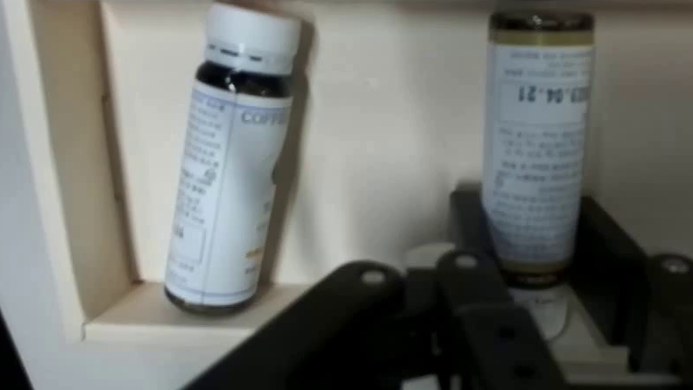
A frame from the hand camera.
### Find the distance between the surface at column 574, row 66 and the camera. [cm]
13.4 cm

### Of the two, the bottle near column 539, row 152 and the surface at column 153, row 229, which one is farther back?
The surface at column 153, row 229

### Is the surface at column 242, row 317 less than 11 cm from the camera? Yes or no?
No

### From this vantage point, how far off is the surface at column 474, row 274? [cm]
12.1 cm

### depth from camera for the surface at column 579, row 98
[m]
0.138 m

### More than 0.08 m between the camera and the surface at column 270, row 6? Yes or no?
Yes

